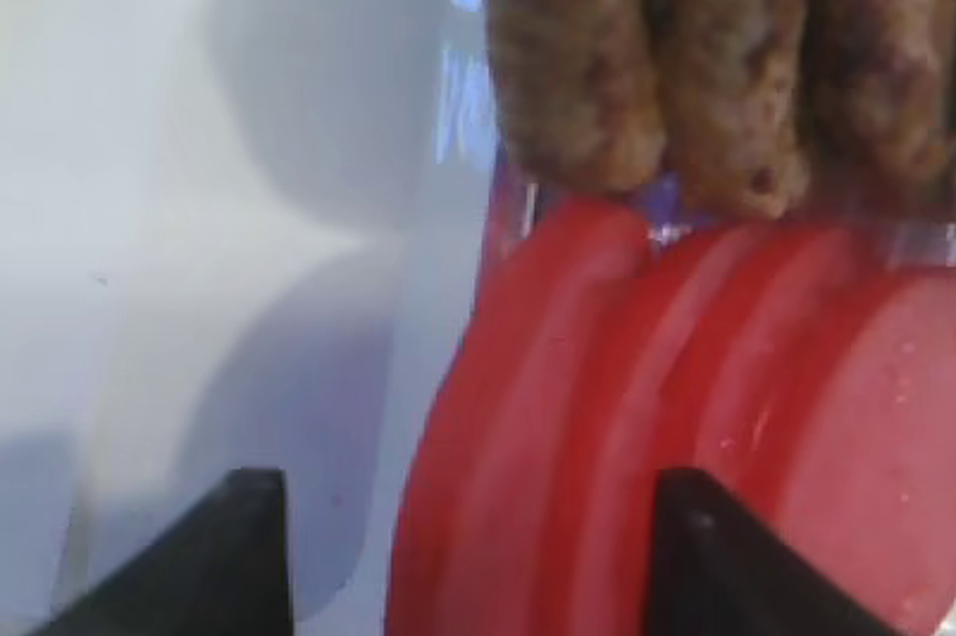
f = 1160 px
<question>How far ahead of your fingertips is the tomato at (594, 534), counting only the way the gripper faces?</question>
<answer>Roughly 23 mm.</answer>
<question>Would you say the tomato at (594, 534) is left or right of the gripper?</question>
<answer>Right.</answer>
